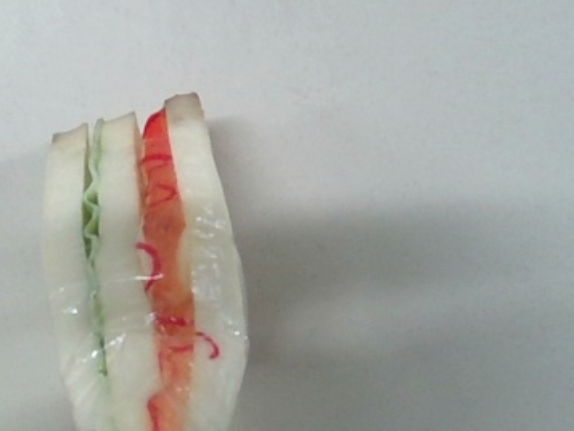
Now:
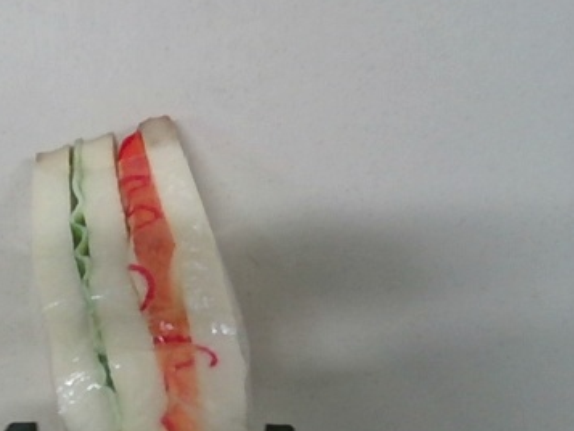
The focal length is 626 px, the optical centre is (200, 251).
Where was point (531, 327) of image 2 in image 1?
[570, 313]
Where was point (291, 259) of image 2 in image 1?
[354, 245]
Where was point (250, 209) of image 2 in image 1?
[318, 199]
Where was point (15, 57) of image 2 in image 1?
[112, 57]
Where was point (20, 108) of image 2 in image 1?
[115, 103]
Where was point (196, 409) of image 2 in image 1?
moved
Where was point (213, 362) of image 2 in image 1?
moved
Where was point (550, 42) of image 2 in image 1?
out of view
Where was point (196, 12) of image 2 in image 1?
[277, 19]
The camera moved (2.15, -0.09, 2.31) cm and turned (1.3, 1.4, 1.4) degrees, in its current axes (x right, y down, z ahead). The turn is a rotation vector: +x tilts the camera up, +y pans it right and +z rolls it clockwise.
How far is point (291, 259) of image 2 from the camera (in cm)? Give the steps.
In image 1: (354, 245)
Lens distortion: small
Corrected for the turn = (354, 245) rotated by (-1.3, -1.4, -1.4) degrees = (338, 256)
Disparity in x = 338 - 291 = 47 px
Pixels from centre = 338 - 200 = 138 px
Depth = (focal length × move right - pixels from centre × move ahead) / disparity = (626 × 2.15 - 138 × 2.31) / 47 = (1345.9 - 318.78) / 47 = 1027.12 / 47 = 21.9 cm
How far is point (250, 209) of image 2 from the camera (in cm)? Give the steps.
In image 1: (318, 199)
Lens distortion: small
Corrected for the turn = (318, 199) rotated by (-1.3, -1.4, -1.4) degrees = (301, 211)
Disparity in x = 301 - 250 = 51 px
Pixels from centre = 301 - 200 = 101 px
Depth = (focal length × move right - pixels from centre × move ahead) / disparity = (626 × 2.15 - 101 × 2.31) / 51 = (1345.9 - 233.31) / 51 = 1112.59 / 51 = 21.8 cm
